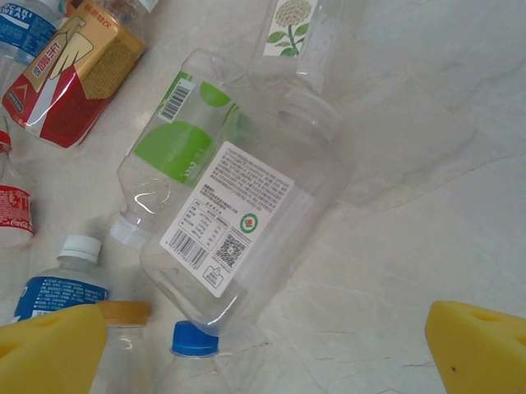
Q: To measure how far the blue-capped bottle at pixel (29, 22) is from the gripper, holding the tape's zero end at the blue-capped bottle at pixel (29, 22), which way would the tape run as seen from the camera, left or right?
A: right
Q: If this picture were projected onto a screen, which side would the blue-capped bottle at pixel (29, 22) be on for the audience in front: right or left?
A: left
